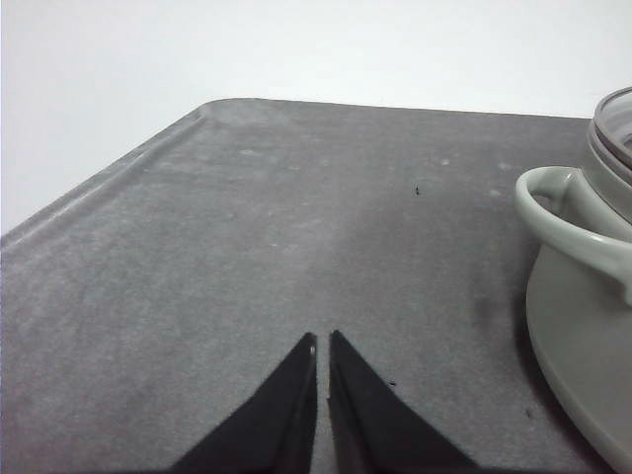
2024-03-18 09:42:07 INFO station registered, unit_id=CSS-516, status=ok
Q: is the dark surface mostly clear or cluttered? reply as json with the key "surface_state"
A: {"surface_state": "mostly clear"}
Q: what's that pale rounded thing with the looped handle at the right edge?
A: it looks like a cooking pot that's partly out of view.
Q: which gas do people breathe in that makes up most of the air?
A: nitrogen makes up most of the air we breathe.
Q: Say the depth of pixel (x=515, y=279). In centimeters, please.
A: 34.5 cm.
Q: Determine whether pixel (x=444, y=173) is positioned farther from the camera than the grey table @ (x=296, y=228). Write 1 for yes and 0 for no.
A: 1
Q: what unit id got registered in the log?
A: the unit id is CSS-516.
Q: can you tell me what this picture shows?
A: it shows a mostly bare dark grey tabletop against a white background, with part of a pale pot on the right and blurry dark gripper fingers at the bottom.
